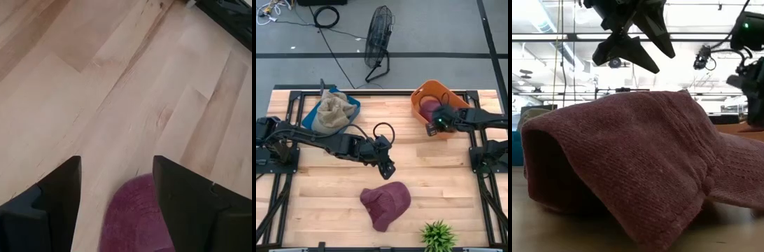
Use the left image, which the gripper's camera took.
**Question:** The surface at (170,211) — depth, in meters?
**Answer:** The camera is 0.089 m from the surface at (170,211).

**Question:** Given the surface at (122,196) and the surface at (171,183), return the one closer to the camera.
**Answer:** The closer one is the surface at (171,183).

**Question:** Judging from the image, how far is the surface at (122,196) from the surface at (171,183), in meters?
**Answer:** Around 0.180 m, point to point.

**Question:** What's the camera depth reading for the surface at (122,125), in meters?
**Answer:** Depth: 0.302 m.

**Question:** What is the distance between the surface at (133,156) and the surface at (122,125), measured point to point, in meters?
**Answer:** The distance is about 0.043 m.

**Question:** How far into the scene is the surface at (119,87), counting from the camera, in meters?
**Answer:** Estimated at 0.317 m.

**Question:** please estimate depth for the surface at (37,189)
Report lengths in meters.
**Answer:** 0.069 m from the camera.

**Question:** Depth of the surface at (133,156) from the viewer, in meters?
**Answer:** 0.296 m from the camera.

